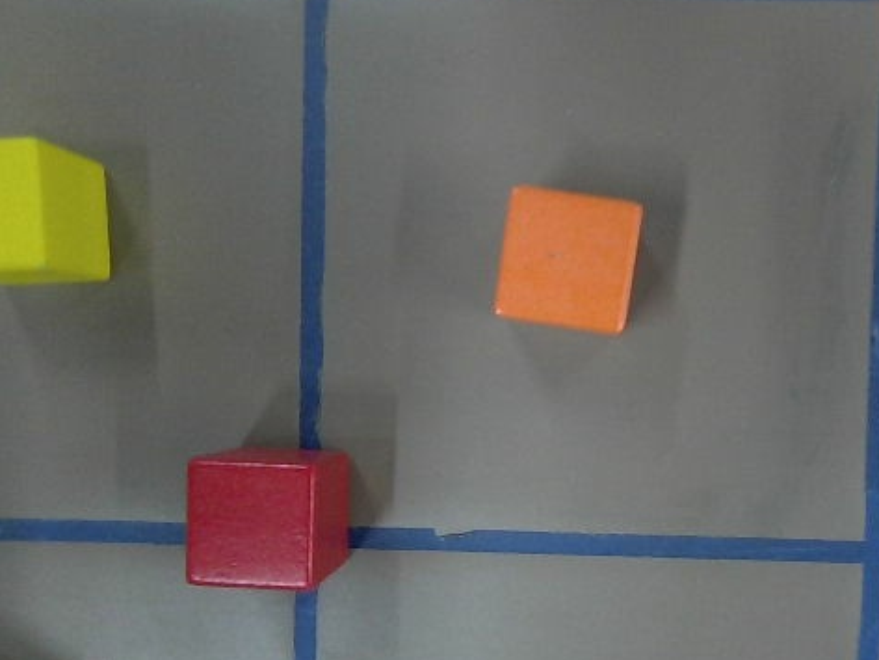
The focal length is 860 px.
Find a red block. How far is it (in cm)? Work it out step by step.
Position in the image: (268, 510)
Opposite edges: (189, 517), (349, 521)
Apparent span = sqrt((349 - 189)^2 + (521 - 517)^2) = 160 px
True span: about 6.4 cm
Distance = focal length * true span / apparent span = 860 * 6.4 / 160 = 34.4 cm
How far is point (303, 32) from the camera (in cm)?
36.0
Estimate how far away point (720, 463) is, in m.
0.370
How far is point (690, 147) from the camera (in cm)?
36.1
